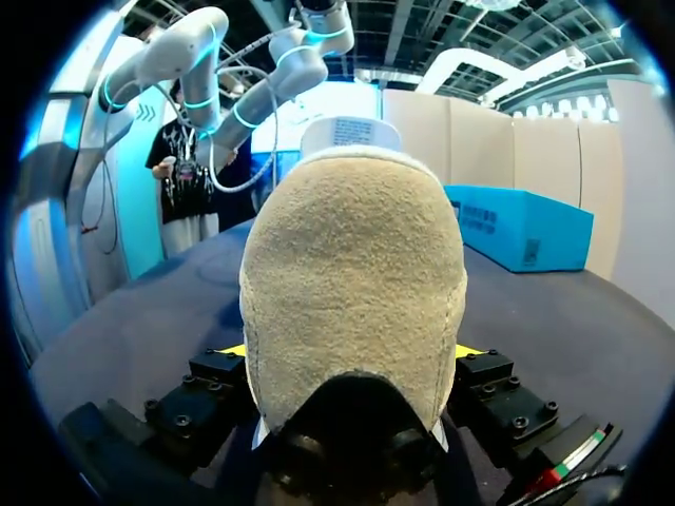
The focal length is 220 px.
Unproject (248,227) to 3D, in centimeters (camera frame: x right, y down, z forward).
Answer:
(-32.3, -10.0, 63.1)

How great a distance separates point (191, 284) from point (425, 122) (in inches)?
83.69

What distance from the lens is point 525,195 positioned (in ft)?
0.886

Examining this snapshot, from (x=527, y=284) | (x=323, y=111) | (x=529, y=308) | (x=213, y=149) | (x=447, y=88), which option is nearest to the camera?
(x=529, y=308)

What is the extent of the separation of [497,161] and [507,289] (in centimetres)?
219.4

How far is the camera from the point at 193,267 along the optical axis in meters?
0.299

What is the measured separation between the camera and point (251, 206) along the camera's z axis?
1.940 m

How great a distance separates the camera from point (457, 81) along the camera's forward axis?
318.6cm

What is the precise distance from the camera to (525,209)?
0.907ft

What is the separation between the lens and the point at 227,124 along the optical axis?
0.437 m

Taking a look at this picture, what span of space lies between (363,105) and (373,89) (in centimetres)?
19.5

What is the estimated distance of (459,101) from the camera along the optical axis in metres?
1.567

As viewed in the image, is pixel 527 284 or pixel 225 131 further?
pixel 225 131

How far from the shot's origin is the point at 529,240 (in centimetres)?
29.1

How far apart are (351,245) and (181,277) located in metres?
0.327

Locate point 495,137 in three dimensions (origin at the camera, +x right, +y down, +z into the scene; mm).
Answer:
(1442, -1232, 1654)

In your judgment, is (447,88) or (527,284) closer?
(527,284)

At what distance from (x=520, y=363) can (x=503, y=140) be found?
8.099ft

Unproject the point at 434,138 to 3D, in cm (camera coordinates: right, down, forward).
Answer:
(74.8, -111.1, 172.8)

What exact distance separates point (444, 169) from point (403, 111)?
66.2 cm

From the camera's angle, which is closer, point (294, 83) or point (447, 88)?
point (294, 83)

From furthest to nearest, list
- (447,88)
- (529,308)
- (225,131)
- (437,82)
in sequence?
(447,88)
(437,82)
(225,131)
(529,308)

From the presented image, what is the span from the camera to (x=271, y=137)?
153.3cm
